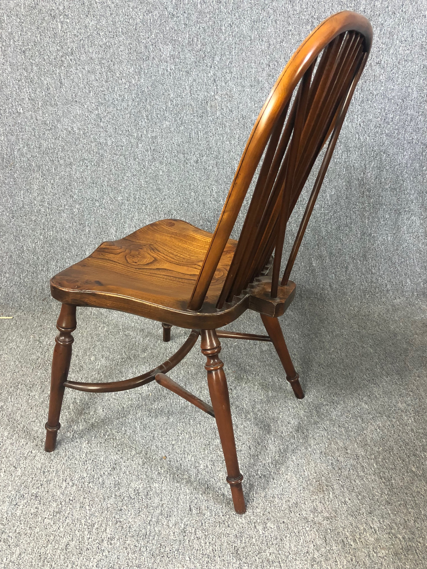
- the chair hoop back max extent: 0.56 m
- the chair hoop back depth (from camera): 1.23 m
- measured distance the chair hoop back located at (288, 152) to the rear leg located at (283, 353): 0.67 m
- the rear leg located at (283, 353) camera distance: 1.77 m
